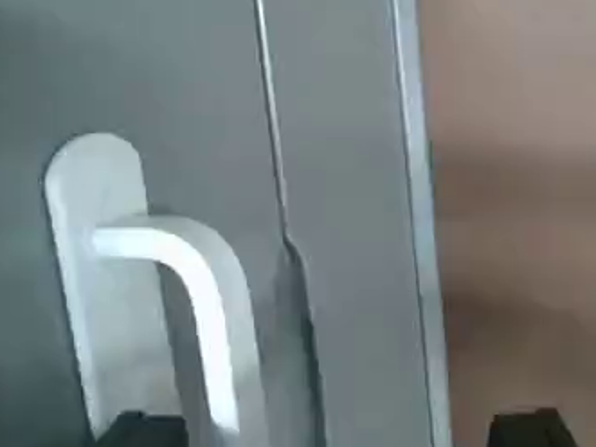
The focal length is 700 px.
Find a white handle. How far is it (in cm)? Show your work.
Pixel: (92, 184)
Endpoints: (85, 402), (260, 369)
Size in pixels = sqrt((260 - 85)^2 + (402 - 369)^2) = 178 px
Physical size: about 3.9 cm
Distance = focal length * physical size / size in pixels = 700 * 3.9 / 178 = 15.3 cm
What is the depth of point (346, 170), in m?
0.30
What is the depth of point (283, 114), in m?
0.25
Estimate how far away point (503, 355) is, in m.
0.41
